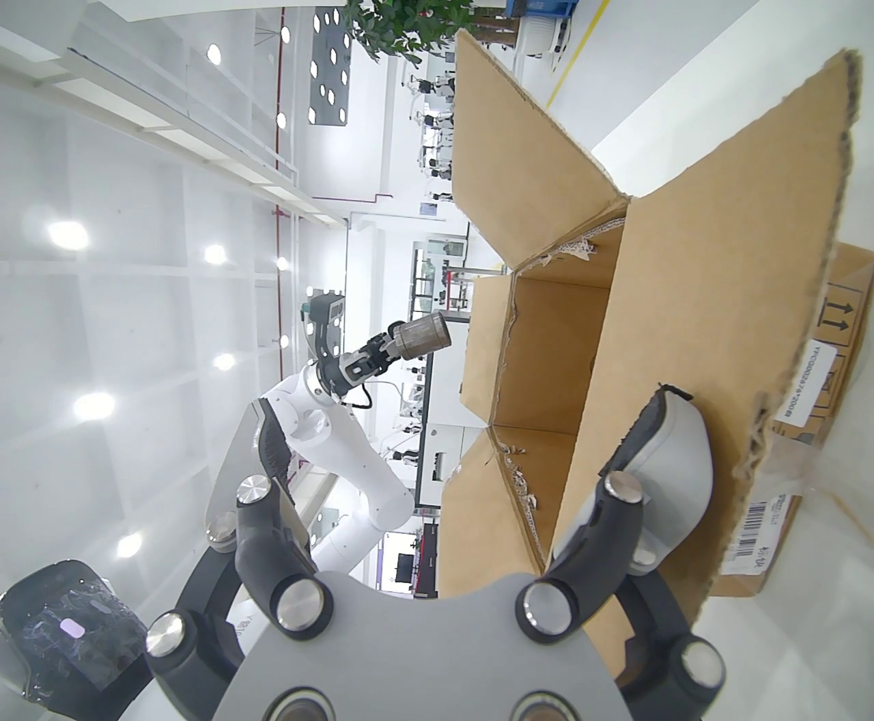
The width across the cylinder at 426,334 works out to 5.1 cm.
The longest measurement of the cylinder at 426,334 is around 7.4 cm.
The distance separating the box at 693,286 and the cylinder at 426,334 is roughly 37.4 cm.
